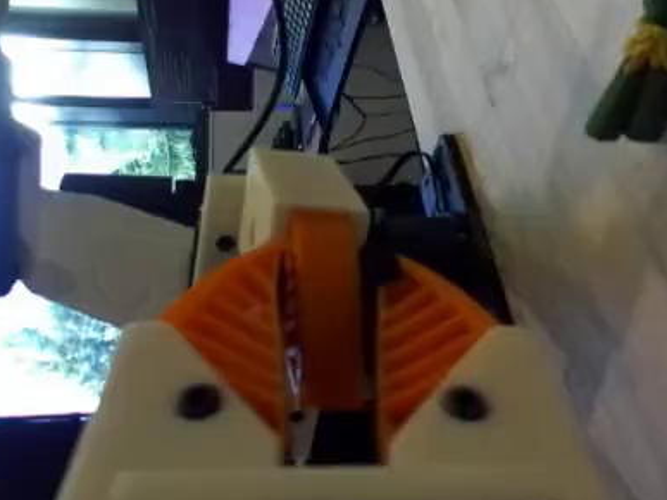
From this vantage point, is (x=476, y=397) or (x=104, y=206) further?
(x=104, y=206)

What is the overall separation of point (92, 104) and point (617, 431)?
12.544ft

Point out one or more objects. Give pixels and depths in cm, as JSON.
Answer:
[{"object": "dark-green vegetable", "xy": [657, 31], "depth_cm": 23.6}]

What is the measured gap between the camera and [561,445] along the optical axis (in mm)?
130

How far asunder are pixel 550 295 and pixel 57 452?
1.623 m

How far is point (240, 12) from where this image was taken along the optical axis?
1.988m

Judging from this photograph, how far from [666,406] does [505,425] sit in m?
0.167

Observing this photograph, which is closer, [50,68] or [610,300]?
[610,300]

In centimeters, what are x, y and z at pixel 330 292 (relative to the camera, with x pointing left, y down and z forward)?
(0.1, 1.2, 18.2)

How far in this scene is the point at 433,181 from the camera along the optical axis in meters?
0.510

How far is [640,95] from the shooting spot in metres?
0.250

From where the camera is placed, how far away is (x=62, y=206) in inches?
11.89

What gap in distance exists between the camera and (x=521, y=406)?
5.52 inches

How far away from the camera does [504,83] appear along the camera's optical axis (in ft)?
1.342

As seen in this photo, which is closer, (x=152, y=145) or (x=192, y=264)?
(x=192, y=264)

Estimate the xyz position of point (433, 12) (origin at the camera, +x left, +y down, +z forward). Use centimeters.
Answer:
(-8.6, -20.6, 54.2)

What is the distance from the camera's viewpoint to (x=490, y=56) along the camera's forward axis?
16.91 inches

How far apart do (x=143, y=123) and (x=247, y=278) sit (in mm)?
3839
